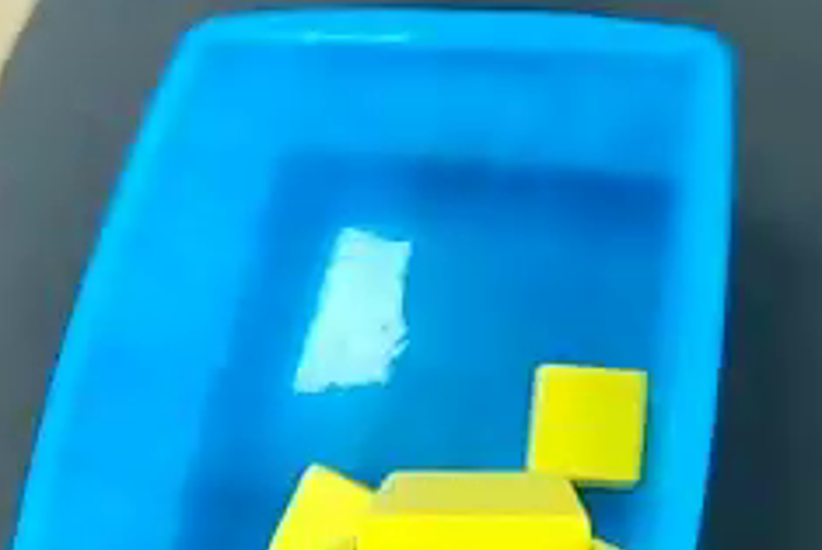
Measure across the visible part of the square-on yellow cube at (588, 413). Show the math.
Physical size ~ 3.1 cm
Opposite edges: (584, 481), (592, 369)
Size in pixels = sqrt((592 - 584)**2 + (481 - 369)**2) = 112 px
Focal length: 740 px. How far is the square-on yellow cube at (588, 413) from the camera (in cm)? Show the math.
Depth = focal length * physical size / size in pixels = 740 * 3.1 / 112 = 20.5 cm
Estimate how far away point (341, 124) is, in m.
0.258
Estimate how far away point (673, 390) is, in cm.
16.2
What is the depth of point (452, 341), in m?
0.238
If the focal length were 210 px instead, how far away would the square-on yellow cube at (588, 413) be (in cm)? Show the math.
Depth = focal length * physical size / size in pixels = 210 * 3.1 / 112 = 5.8 cm
